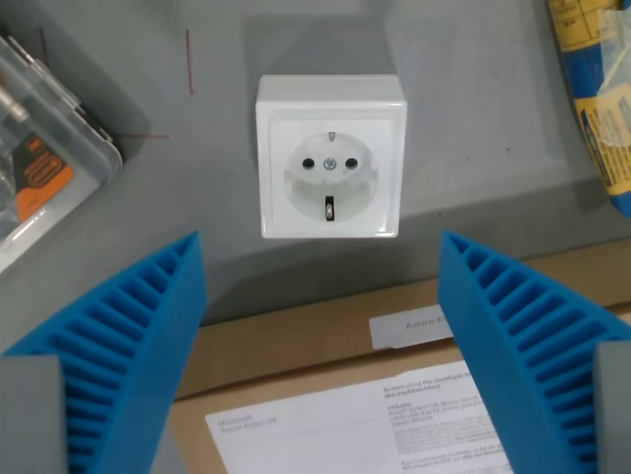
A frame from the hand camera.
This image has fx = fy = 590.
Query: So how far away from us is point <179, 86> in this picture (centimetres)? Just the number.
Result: 28.0
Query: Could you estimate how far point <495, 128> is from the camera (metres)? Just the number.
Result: 0.293
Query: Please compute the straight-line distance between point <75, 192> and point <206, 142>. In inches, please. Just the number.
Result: 2.6
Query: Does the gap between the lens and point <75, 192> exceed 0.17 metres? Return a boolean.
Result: true
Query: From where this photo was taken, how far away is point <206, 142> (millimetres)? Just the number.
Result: 293
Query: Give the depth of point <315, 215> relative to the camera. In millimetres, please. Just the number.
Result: 260
